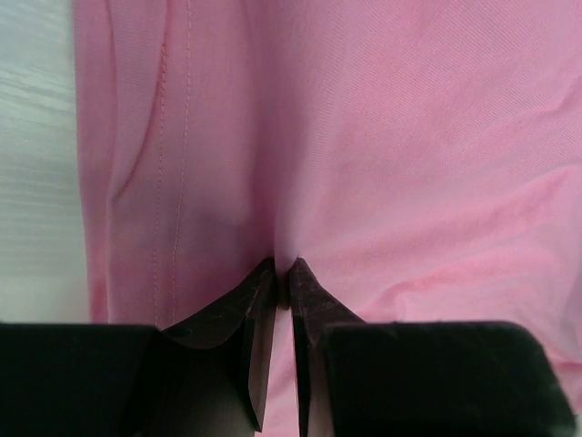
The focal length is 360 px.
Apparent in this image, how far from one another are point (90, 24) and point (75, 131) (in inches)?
1.07

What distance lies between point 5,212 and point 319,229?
9.9 cm

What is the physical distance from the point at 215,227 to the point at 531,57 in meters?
0.126

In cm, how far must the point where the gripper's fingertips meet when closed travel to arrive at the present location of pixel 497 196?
10.2

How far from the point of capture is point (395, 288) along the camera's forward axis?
0.176m

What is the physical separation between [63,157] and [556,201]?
0.210 m

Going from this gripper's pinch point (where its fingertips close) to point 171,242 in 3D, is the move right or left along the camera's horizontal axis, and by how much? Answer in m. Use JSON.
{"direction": "left", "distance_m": 0.036}

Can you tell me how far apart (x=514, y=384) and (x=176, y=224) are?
0.105 metres

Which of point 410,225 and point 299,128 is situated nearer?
point 299,128

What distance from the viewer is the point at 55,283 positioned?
0.119 metres

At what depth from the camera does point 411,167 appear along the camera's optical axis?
0.436 ft

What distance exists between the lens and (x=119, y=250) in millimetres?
116

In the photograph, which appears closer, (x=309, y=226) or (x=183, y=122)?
(x=183, y=122)

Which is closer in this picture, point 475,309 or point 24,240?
point 24,240

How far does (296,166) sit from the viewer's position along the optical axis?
11.7cm

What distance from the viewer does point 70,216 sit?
0.107 meters

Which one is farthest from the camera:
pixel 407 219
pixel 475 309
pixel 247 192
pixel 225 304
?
pixel 475 309

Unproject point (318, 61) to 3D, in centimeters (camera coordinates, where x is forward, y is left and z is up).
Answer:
(9.9, -0.7, 4.5)

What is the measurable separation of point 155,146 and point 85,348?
79 millimetres

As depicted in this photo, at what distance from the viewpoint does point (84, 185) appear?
102mm

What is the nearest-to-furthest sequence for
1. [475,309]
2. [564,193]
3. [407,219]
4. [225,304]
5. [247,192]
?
[225,304], [247,192], [407,219], [564,193], [475,309]

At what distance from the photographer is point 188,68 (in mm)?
92

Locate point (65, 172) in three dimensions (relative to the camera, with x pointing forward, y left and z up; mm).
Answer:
(98, 64, 14)

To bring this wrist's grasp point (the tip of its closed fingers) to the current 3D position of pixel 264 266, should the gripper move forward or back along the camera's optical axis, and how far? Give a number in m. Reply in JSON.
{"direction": "back", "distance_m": 0.021}

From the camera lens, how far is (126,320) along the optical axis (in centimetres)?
13.5

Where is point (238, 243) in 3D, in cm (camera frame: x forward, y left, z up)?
(13.2, 2.0, -0.7)

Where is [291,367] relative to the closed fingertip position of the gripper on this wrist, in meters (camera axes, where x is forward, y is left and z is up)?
(0.046, -0.005, -0.063)
